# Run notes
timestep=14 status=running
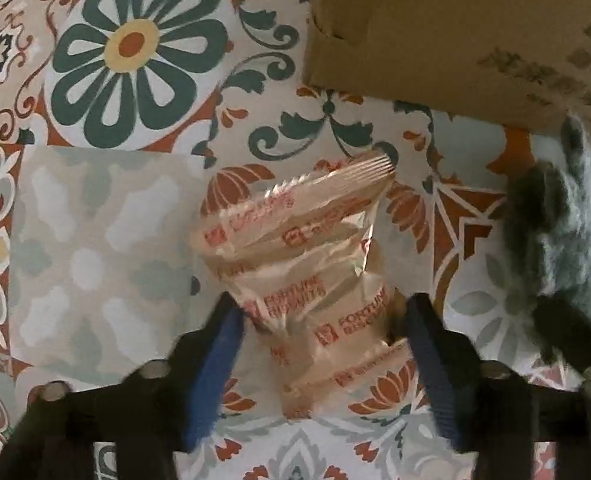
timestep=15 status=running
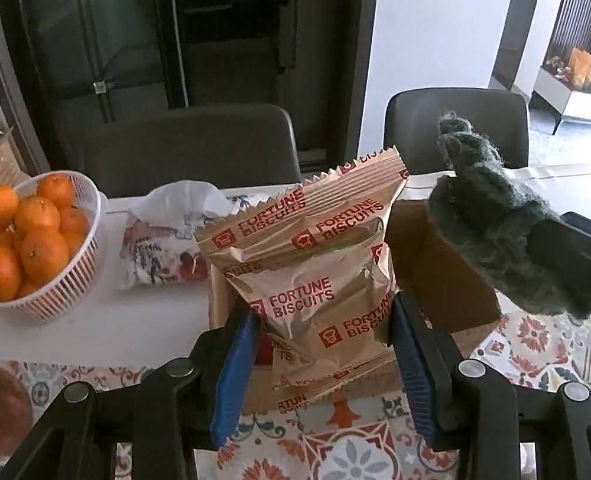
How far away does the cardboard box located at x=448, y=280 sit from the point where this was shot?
About 35.3 cm from the camera.

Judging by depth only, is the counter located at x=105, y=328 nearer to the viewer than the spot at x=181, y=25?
Yes

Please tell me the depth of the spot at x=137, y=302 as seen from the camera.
That's 44.4 cm.

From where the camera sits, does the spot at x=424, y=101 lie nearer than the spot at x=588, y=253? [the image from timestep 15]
No

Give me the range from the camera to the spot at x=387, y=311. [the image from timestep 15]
11.1 cm.

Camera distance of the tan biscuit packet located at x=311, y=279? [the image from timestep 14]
I'd say 10.4 cm.

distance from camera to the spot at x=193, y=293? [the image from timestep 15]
It's roughly 45.4 cm from the lens.

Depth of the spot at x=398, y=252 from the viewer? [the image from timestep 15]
Maybe 40.7 cm.

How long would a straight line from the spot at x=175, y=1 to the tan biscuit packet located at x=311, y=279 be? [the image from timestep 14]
About 14.0 cm.

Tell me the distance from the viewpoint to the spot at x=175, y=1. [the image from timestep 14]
Its depth is about 13.7 cm.

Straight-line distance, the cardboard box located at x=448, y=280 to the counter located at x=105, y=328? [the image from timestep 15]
Close to 41.6 cm.

